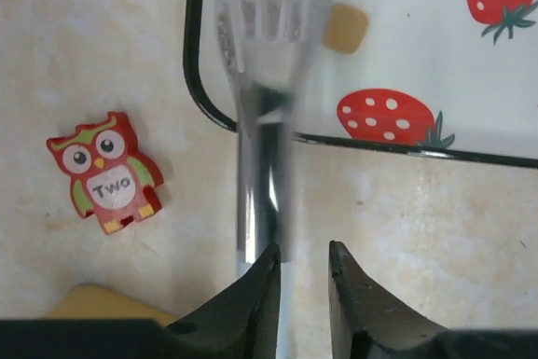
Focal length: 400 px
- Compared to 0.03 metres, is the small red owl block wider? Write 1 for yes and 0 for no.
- 1
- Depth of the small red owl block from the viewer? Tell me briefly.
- Depth: 0.254 metres.
